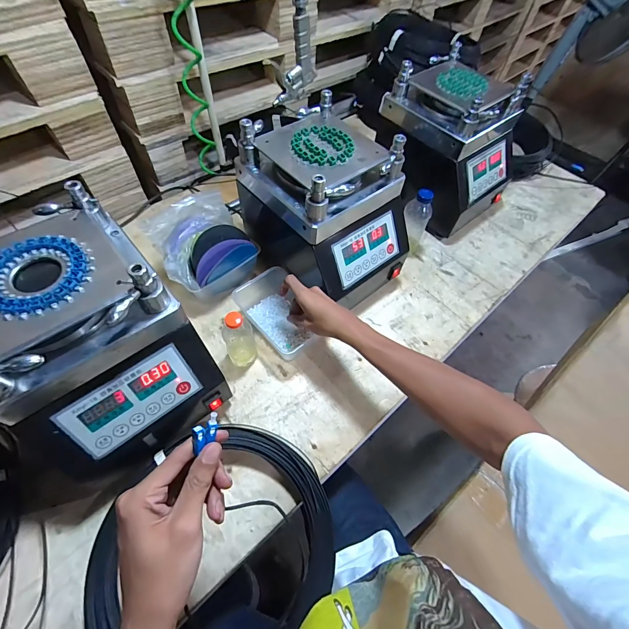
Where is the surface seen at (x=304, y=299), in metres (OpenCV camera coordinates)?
(-0.017, -0.025, 0.531)

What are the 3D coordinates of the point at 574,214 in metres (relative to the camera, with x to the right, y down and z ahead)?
(0.746, -0.287, 0.937)

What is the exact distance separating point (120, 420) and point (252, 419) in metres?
0.21

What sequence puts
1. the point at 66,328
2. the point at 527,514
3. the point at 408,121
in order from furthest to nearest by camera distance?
the point at 408,121 → the point at 66,328 → the point at 527,514

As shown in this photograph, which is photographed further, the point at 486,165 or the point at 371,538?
the point at 486,165

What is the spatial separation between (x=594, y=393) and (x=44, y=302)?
1.12 m

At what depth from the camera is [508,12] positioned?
1.73 metres

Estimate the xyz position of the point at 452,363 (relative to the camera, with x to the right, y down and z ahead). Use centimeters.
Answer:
(64.6, 23.1, 153.6)

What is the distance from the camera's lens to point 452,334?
69.6 cm

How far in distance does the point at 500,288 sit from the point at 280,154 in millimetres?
579

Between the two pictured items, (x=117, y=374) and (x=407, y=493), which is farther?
(x=407, y=493)

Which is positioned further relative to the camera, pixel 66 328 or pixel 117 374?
pixel 117 374

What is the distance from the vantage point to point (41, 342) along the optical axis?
33.7 centimetres

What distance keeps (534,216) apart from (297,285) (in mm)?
788

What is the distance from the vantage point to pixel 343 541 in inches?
21.09

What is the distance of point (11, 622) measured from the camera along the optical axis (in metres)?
0.41

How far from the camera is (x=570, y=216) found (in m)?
0.93

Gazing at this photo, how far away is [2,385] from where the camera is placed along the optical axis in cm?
32.6

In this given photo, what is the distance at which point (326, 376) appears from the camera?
622 millimetres

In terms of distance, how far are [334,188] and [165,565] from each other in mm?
469

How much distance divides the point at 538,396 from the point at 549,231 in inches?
17.40

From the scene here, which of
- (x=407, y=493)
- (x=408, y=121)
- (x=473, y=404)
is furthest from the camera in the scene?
(x=407, y=493)

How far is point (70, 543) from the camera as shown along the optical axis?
46.6cm
